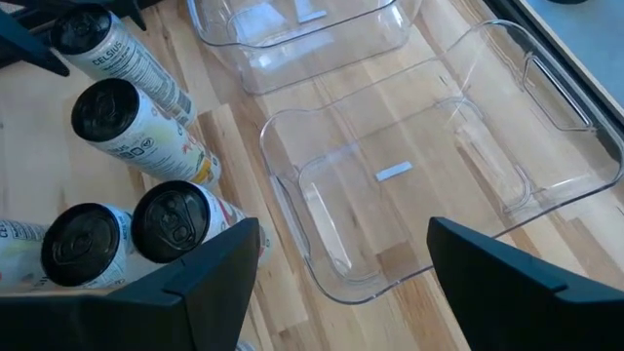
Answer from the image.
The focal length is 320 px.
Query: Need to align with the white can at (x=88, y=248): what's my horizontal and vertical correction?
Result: That's 161 mm to the left and 61 mm down.
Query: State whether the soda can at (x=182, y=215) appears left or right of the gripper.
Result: Looks like left.
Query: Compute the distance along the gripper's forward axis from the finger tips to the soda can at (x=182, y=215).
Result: The soda can at (x=182, y=215): 86 mm.
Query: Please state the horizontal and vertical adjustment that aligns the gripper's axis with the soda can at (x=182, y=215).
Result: To center the soda can at (x=182, y=215) on the tool axis, the gripper moves 98 mm to the left and 41 mm down.
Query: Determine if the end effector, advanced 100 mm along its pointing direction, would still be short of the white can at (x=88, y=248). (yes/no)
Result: no
